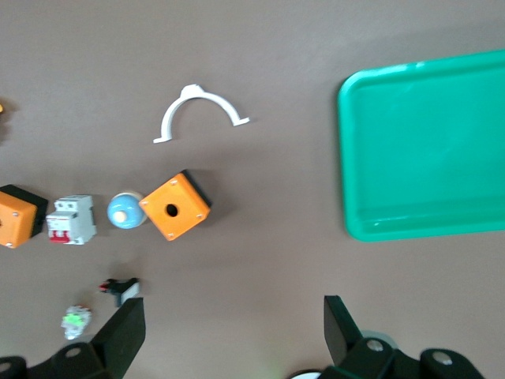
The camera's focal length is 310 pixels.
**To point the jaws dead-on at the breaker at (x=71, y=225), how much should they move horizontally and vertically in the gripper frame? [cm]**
27.8 centimetres to the left, 3.3 centimetres down.

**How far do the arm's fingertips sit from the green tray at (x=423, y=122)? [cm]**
43.4 centimetres.

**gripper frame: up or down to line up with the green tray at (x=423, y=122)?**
Up.

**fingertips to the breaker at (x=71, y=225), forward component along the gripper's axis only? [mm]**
321 millimetres.

